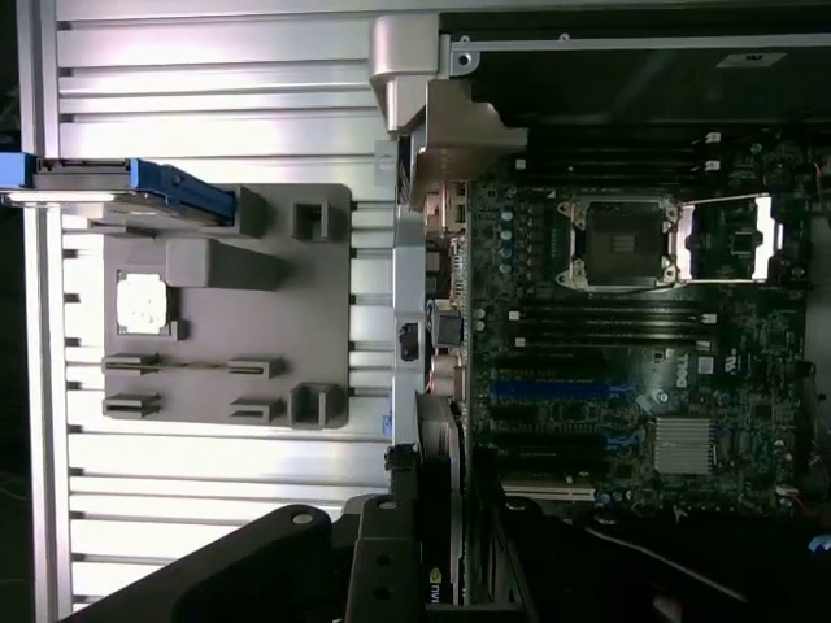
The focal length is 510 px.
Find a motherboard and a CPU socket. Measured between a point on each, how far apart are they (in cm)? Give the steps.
Motherboard: pixel (636, 297), depth ≈ 40.1 cm
CPU socket: pixel (621, 234), depth ≈ 39.9 cm
Offset across the image ≈ 5.1 cm
Depth offset = 40.1 − 39.9 = 0.2 cm
Straight-line distance = √(offset across the image² + depth offset²) = √(5.1² + 0.2²) = 5.1 cm
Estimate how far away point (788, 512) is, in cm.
40.1
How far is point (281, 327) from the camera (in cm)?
43.9
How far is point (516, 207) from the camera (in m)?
0.405
